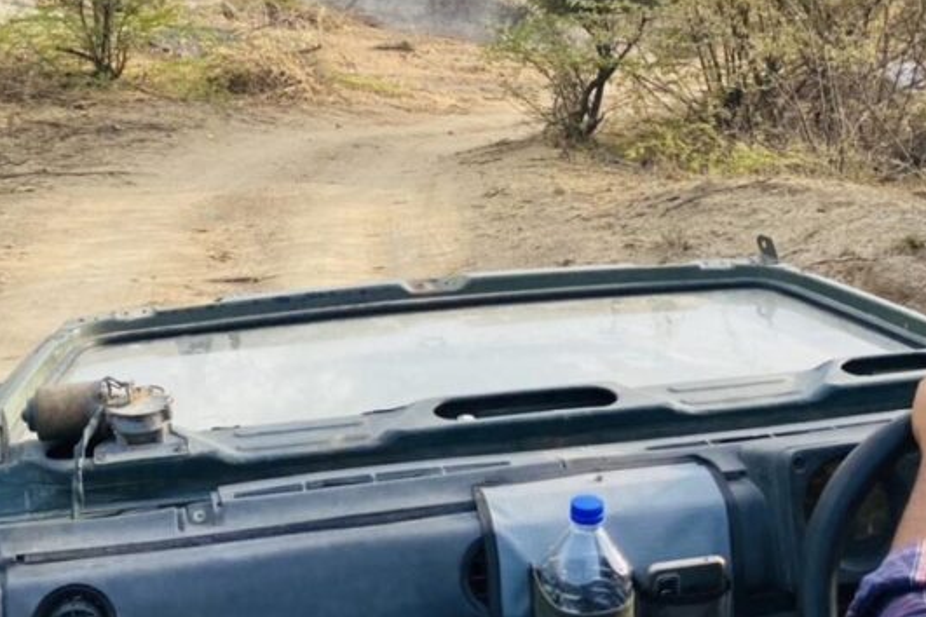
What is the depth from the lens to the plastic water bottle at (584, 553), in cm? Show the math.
Edge pixels: (584, 492), (584, 614)
True size across the view ≈ 16.7 cm
Apparent size = 614 − 492 = 122 px
Focal length ≈ 1220 px
Depth = focal length × true size ÷ apparent size = 1220 × 16.7 ÷ 122 = 167.0 cm
